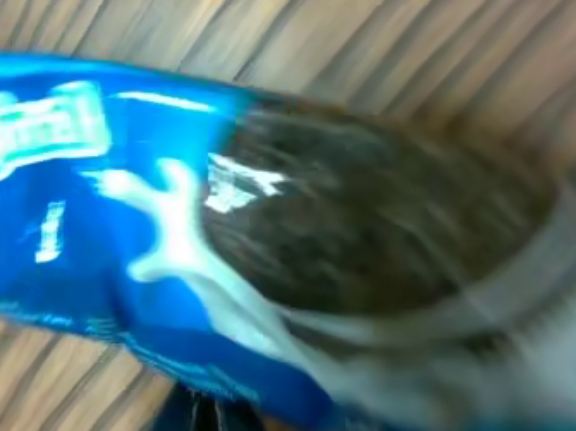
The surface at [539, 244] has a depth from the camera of 80 millimetres.
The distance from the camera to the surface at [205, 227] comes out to 78 millimetres.
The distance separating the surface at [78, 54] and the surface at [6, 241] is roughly 43 millimetres.
